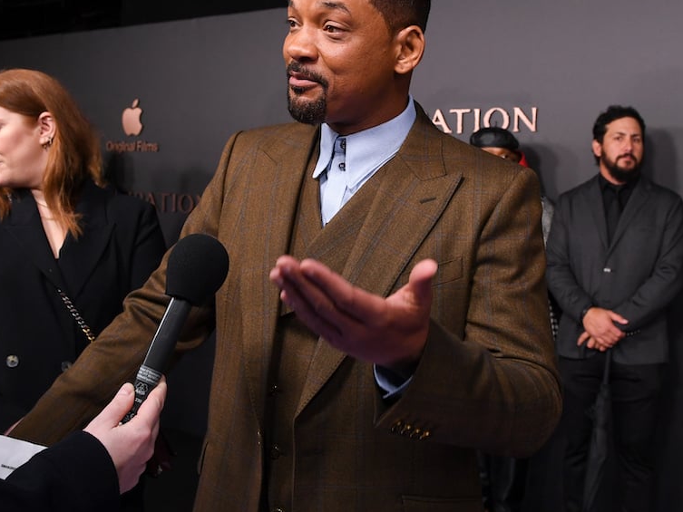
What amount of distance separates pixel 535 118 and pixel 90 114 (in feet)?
12.3

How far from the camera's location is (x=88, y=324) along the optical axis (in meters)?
2.26

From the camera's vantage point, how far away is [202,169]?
600 centimetres

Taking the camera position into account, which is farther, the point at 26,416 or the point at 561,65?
the point at 561,65

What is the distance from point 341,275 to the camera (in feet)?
4.64

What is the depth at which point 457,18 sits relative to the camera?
4.80 meters

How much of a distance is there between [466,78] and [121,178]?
295 cm

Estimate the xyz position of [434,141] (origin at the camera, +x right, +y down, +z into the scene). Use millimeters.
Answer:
(171, -209, 1544)

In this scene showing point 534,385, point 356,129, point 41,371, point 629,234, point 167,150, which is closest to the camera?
point 534,385

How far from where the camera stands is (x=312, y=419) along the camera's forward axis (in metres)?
1.38

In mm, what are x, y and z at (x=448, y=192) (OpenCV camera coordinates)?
(179, -106, 1416)

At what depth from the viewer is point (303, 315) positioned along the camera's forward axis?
0.95 metres

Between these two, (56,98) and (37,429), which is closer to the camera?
(37,429)

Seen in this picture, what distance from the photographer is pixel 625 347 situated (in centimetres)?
383

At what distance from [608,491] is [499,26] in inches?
100

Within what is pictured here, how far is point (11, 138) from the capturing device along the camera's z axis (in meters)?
2.31

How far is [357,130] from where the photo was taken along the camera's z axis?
1.57 meters

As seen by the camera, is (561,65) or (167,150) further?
(167,150)

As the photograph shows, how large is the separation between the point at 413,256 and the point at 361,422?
28cm

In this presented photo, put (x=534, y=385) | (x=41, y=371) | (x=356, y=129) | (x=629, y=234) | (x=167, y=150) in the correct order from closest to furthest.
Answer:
(x=534, y=385) → (x=356, y=129) → (x=41, y=371) → (x=629, y=234) → (x=167, y=150)

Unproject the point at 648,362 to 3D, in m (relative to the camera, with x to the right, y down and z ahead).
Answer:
(1.39, 0.48, 3.79)

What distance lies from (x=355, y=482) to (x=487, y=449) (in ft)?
0.95

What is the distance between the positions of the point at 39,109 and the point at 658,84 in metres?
3.02
